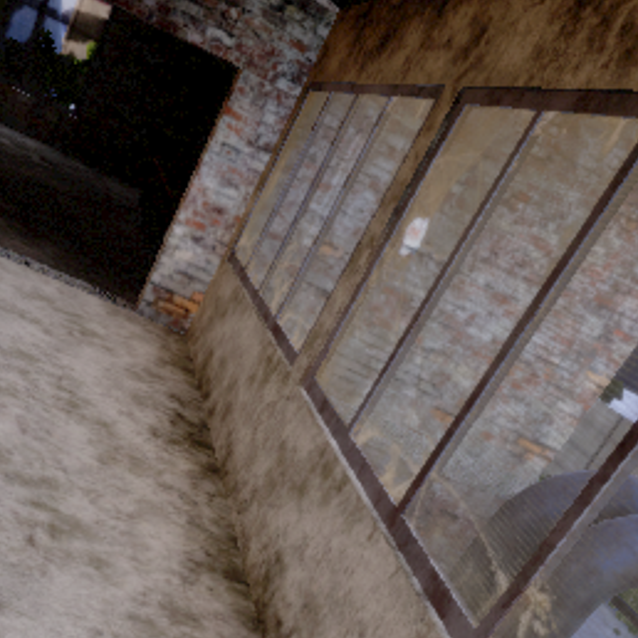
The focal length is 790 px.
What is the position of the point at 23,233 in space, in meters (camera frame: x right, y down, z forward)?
(-3.08, -0.88, 8.15)

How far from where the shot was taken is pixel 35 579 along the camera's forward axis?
9.21ft

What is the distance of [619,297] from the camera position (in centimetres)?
848

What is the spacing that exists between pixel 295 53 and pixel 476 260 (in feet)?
8.11

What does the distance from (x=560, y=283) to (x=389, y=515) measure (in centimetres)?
94

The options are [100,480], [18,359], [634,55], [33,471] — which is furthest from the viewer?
[18,359]

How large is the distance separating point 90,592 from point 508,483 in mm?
6579

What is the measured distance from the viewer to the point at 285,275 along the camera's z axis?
7648 mm

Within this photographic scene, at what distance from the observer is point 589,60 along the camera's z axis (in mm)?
3145

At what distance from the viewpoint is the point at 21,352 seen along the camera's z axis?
16.4 ft

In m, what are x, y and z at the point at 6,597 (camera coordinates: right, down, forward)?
(-1.13, 1.01, 2.61)

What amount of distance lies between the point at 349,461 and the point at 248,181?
4.41 metres

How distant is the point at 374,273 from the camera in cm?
413

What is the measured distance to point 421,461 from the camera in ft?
27.9

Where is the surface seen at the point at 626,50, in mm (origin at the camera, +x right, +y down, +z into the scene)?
(905, -779, 2965)

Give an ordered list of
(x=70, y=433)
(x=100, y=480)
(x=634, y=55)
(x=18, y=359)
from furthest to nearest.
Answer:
(x=18, y=359) > (x=70, y=433) > (x=100, y=480) > (x=634, y=55)

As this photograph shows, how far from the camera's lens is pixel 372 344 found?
8031 millimetres

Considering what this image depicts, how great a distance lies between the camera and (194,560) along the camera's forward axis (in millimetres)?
3606

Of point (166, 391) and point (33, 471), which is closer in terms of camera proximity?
point (33, 471)

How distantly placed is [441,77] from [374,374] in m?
4.12

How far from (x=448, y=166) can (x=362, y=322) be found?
1496 millimetres

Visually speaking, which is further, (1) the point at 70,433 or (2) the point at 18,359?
(2) the point at 18,359
